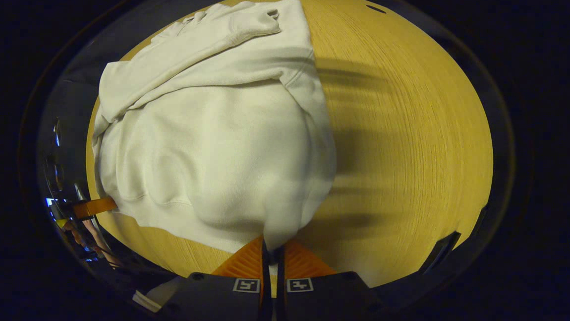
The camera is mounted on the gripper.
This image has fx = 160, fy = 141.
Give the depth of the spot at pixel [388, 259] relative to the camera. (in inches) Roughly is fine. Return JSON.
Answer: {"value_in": 4}
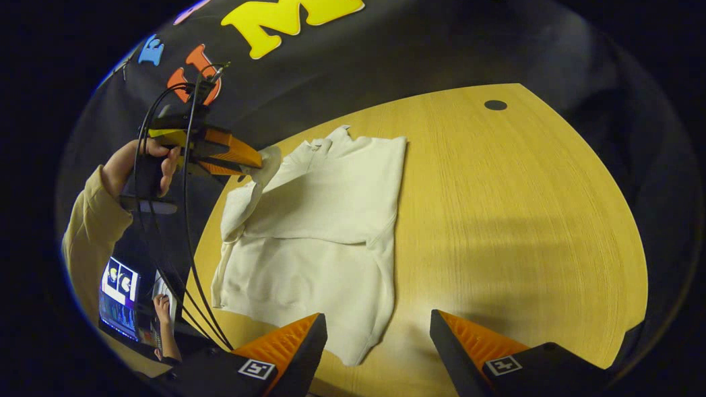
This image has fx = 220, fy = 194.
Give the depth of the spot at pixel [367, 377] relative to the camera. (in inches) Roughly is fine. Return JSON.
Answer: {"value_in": 7}
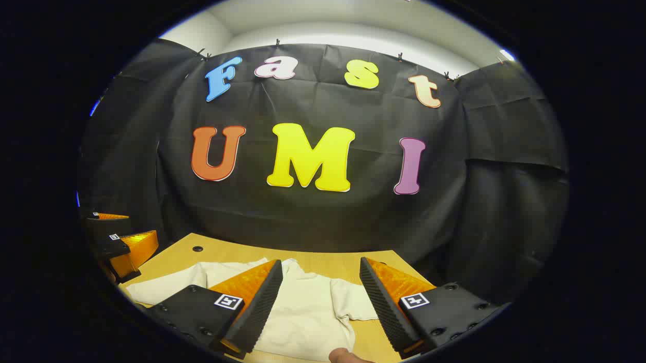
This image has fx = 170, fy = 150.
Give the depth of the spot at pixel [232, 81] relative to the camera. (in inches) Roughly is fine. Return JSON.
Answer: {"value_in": 26}
